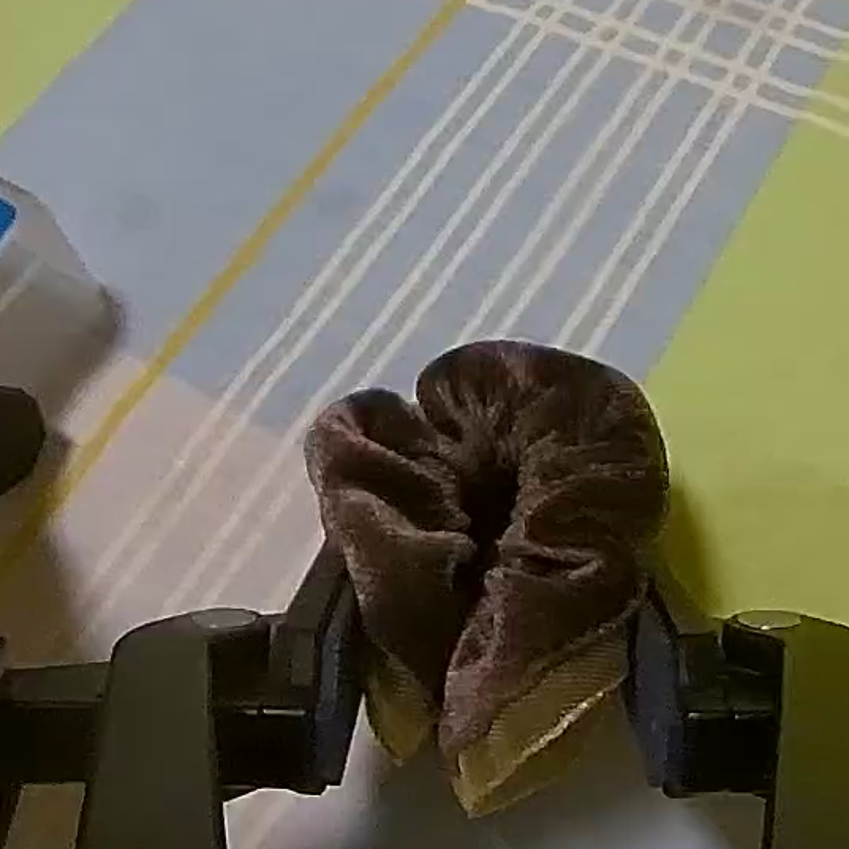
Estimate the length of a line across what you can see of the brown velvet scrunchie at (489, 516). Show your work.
Actual size ≈ 3.2 cm
Edge pixels: (360, 607), (658, 531)
Size in the image = √((658 − 360)² + (607 − 531)²) = 308 px
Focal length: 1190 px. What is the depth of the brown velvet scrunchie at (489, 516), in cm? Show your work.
Depth = focal length × actual size / size in the image = 1190 × 3.2 / 308 = 12.4 cm
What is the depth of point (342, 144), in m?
0.219
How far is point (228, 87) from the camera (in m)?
0.232
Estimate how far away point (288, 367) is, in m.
0.195
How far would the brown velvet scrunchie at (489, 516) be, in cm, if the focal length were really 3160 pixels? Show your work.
Depth = focal length × actual size / size in the image = 3160 × 3.2 / 308 = 32.8 cm
